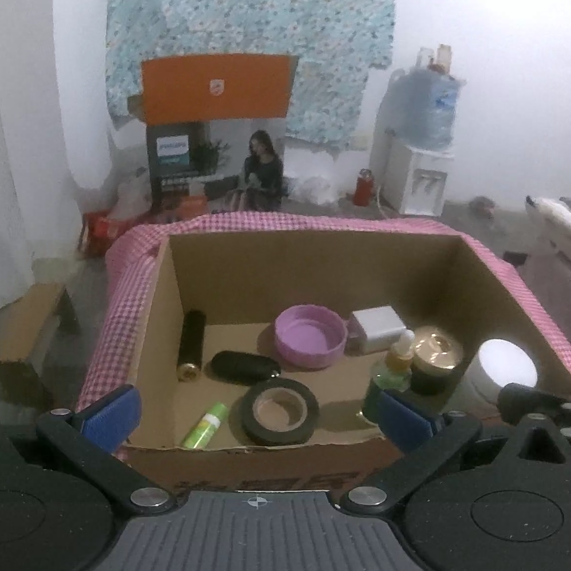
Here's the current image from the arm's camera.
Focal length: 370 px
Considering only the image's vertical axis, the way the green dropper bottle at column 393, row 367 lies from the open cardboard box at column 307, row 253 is down.
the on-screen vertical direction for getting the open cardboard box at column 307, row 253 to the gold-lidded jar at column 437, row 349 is down
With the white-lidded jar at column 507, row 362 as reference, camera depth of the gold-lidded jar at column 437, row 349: farther.
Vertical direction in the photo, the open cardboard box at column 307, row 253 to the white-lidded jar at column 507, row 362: down.
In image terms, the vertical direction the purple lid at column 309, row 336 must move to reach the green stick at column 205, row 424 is down.
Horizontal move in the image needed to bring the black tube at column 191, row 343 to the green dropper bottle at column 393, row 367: right.
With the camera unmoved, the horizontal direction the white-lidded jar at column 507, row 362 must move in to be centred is left.
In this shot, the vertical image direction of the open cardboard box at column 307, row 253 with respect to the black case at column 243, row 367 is up.
